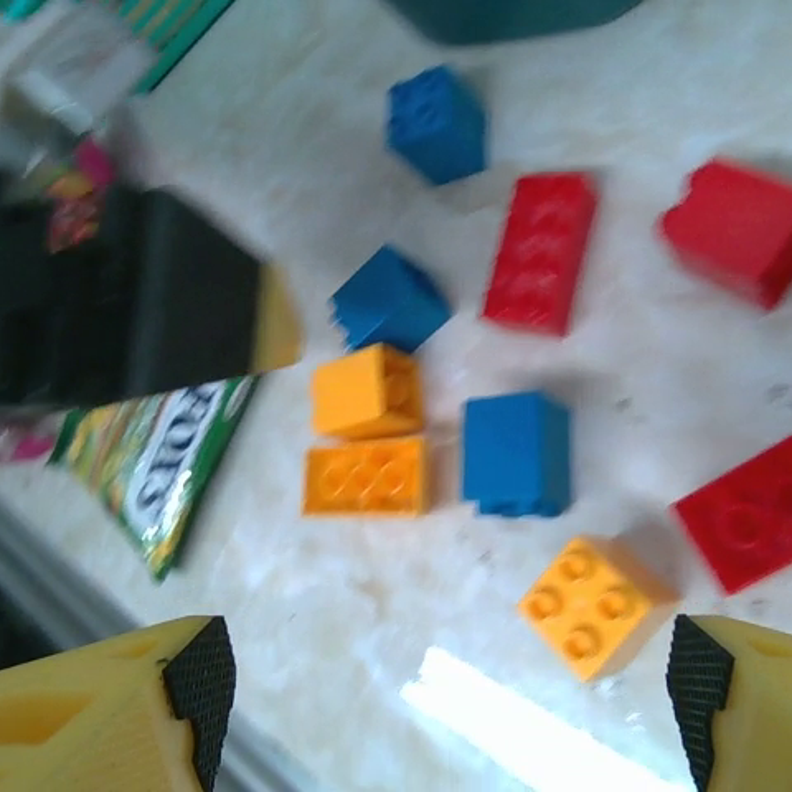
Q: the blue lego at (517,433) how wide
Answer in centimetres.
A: Around 4.0 cm across.
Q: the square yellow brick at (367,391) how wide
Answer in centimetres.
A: Around 4.8 cm across.
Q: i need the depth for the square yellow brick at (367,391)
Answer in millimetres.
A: Its depth is about 273 mm.
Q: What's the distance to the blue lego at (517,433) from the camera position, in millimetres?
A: Around 231 mm.
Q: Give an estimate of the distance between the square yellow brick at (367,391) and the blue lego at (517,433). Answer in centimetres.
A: 7.4 cm
